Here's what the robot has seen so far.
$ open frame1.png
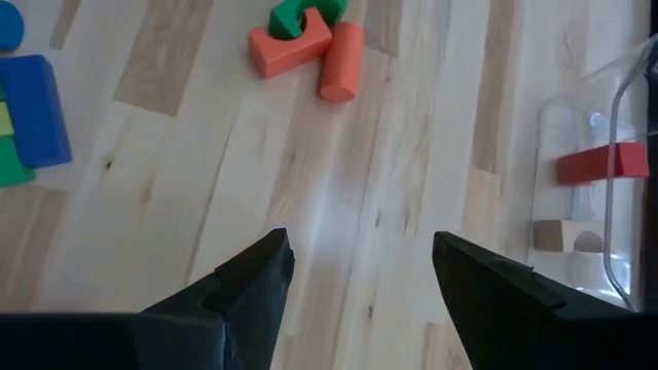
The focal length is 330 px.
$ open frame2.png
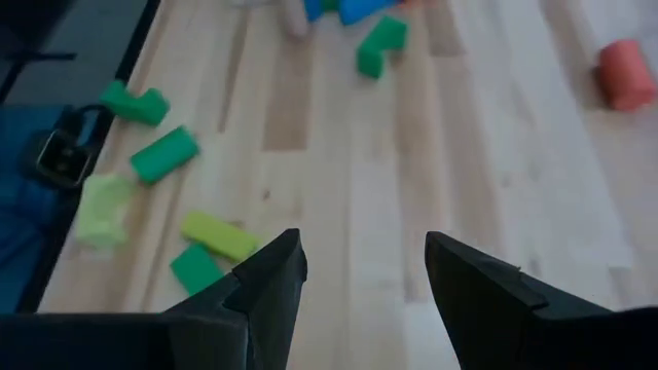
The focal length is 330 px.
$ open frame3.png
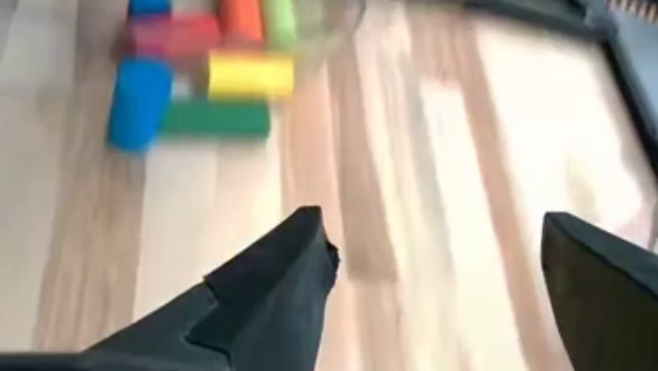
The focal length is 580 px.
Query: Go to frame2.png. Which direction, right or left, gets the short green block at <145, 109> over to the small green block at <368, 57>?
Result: right
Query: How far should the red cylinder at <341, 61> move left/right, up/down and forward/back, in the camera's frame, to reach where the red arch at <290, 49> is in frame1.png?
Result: left by 41 millimetres / up by 7 millimetres / back by 11 millimetres
